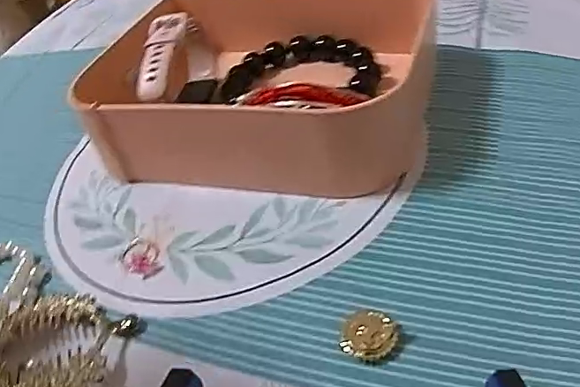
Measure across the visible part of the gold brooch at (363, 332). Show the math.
True size ≈ 2.1 cm
Edge pixels: (343, 322), (396, 349)
Size in the image = √((396 - 343)² + (349 - 322)²) = 59 px
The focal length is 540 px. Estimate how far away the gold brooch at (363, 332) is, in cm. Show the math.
Distance = focal length · true size / size in the image = 540 · 2.1 / 59 = 19.2 cm
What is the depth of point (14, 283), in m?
0.215
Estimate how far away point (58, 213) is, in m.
0.260
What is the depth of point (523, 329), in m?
0.180
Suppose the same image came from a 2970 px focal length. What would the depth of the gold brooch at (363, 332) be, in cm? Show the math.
Distance = focal length · true size / size in the image = 2970 · 2.1 / 59 = 105.7 cm
